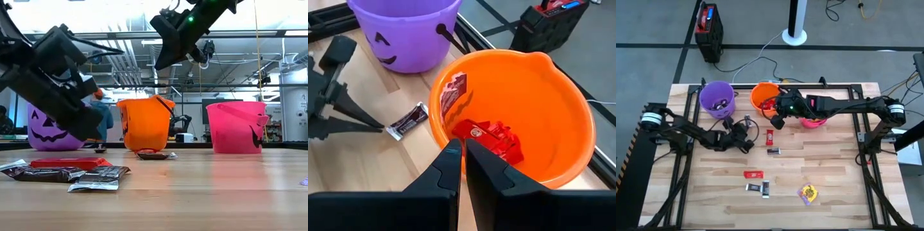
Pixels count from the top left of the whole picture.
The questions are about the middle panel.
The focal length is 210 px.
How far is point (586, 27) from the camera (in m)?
1.937
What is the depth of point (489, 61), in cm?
25.7
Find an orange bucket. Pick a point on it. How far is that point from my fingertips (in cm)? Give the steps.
Where the fingertips would meet: at (467, 149), depth ≈ 10.9 cm
Orange bucket: at (564, 122), depth ≈ 23.6 cm
Forward = object depth − fingertip depth = 23.6 − 10.9 = 12.7 cm
Right of the fingertips ≈ 12.3 cm
Down from the fingertips ≈ -0.9 cm
Straight-line distance = √(forward² + right² + down²) = √(12.7² + 12.3² + (-0.9)²) = 17.7 cm
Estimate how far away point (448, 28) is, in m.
0.321
